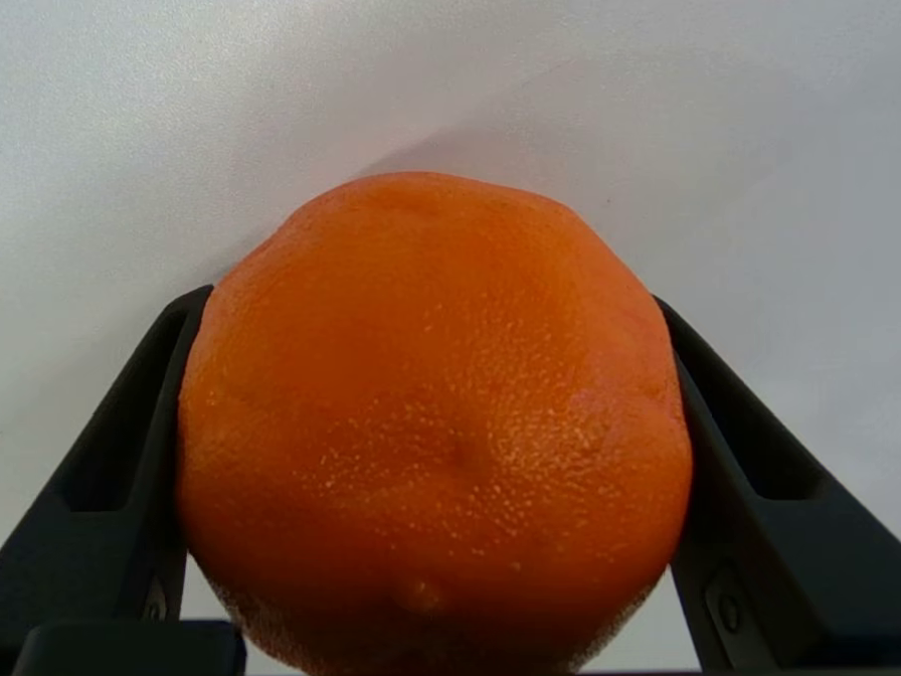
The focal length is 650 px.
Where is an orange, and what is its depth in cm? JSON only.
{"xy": [435, 468], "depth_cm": 6.7}
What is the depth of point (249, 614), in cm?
7.9
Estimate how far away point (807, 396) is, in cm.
14.3
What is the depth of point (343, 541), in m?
0.068
